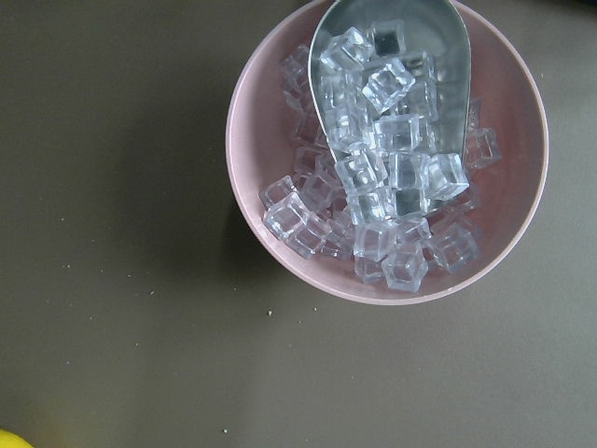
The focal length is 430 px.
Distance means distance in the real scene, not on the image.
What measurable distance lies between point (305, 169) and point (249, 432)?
8.42 inches

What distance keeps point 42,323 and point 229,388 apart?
16.2 centimetres

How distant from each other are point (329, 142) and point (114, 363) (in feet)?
0.816

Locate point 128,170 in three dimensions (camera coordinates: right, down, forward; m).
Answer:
(-0.144, -0.044, 0.362)

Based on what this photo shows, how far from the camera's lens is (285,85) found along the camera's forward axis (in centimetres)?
31.5

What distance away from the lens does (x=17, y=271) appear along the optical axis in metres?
0.356

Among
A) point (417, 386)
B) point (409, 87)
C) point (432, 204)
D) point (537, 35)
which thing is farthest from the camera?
point (537, 35)

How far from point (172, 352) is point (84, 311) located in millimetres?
80

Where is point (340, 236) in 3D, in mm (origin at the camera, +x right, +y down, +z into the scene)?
(28, 10, 299)

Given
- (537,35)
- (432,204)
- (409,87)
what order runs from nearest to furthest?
(409,87)
(432,204)
(537,35)

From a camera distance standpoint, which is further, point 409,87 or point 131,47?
point 131,47

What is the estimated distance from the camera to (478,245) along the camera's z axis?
282 millimetres

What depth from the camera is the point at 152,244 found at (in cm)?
35.7

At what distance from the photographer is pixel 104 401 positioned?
347 mm

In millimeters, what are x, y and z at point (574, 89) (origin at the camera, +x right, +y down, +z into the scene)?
(233, -113, 365)

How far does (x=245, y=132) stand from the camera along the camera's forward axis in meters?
0.285

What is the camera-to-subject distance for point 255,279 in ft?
1.162

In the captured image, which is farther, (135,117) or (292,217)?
(135,117)

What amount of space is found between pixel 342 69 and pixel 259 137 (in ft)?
0.245

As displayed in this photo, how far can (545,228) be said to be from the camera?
35.6 centimetres

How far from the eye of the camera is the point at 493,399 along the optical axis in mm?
345

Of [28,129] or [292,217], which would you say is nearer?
[292,217]

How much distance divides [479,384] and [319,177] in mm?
212
